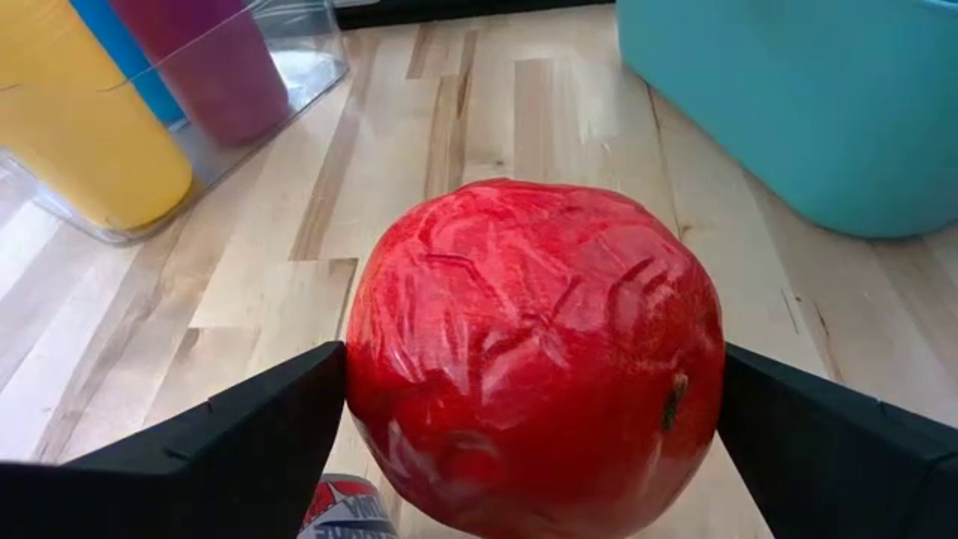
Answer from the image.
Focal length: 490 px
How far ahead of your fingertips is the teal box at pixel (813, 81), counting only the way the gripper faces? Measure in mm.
125 millimetres

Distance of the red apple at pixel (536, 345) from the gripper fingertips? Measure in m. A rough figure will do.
0.03 metres

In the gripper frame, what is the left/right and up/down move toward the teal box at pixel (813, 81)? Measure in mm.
right 131 millimetres; up 63 millimetres

